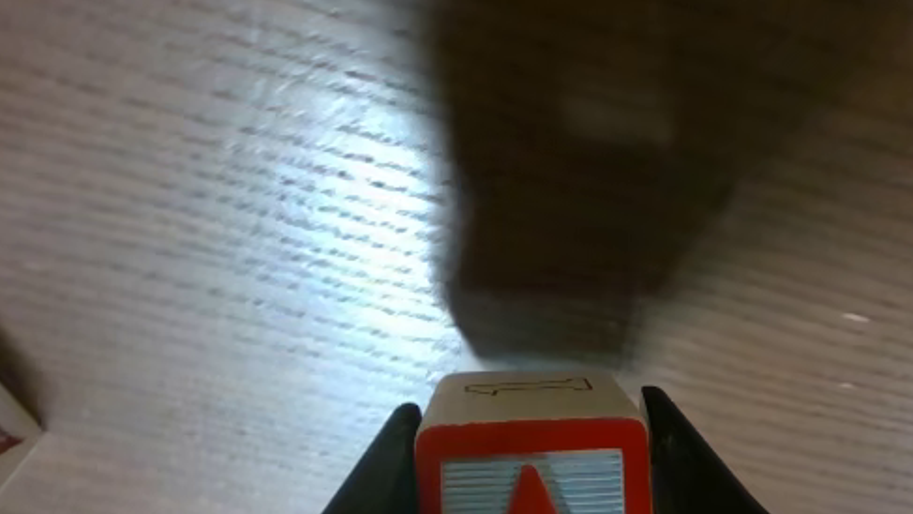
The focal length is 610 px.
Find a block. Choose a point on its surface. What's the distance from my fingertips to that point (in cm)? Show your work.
Where the fingertips would meet: at (513, 449), depth: about 9.5 cm
Block: at (531, 454), depth: about 7.5 cm
Ahead = object depth - fingertip depth = 7.5 - 9.5 = -2.0 cm
Right of the fingertips: about 0.2 cm
Down from the fingertips: about -0.7 cm
Total distance = sqrt(ahead^2 + right^2 + down^2) = sqrt((-2.0)^2 + 0.2^2 + (-0.7)^2) = 2.1 cm
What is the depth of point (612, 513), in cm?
7.5
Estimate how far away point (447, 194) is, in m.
0.097
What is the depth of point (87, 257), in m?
0.103
